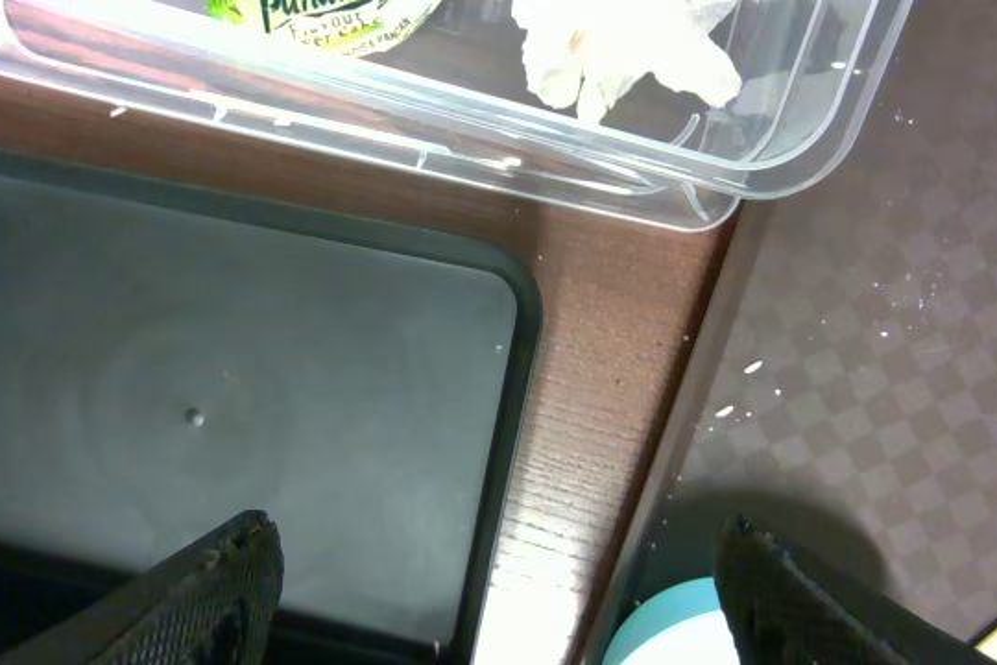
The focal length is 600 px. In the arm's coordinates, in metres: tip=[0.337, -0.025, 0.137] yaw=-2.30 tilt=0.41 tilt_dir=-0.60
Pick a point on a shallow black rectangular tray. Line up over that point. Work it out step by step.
Shallow black rectangular tray: at (54, 357)
Spot straight below the gripper: (513, 401)
Gap right in the image: about -0.197 m
Gap up in the image: about 0.015 m
Image right, in the arm's axes = (cos(yaw), sin(yaw)) = (cos(-2.30), sin(-2.30)) = (-0.666, -0.746)
Image up, in the arm's axes = (-sin(yaw), cos(yaw)) = (0.746, -0.666)
Move = gap right * image right + gap up * image up = -0.197 * (-0.666, -0.746) + 0.015 * (0.746, -0.666) = (0.142, 0.137) m
New position = tip + move = (0.337, -0.025) + (0.142, 0.137) = (0.479, 0.112) m
Length of the move = sqrt(0.142^2 + 0.137^2) = 0.197 m
Already lined up (within 0.02 m)? 0.197 >= 0.02, so no
